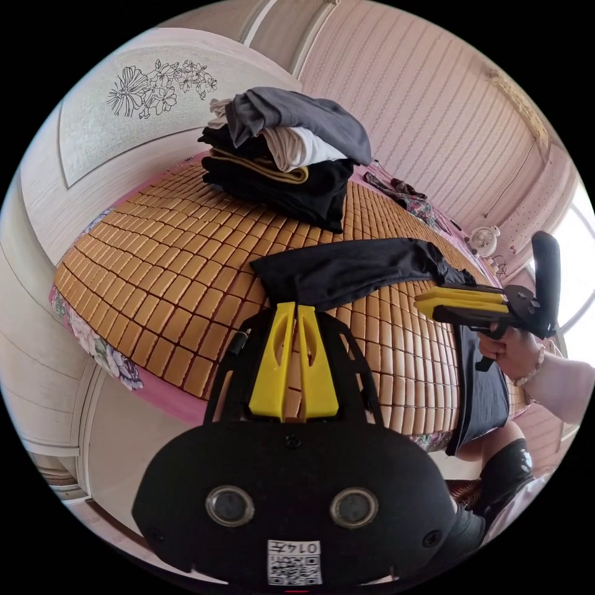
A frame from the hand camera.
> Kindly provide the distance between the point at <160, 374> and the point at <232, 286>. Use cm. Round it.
14
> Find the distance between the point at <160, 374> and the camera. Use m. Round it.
0.14
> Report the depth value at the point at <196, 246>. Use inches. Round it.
9
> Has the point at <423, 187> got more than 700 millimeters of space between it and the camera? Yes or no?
yes
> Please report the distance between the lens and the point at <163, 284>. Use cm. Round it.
18
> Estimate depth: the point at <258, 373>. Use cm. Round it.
7
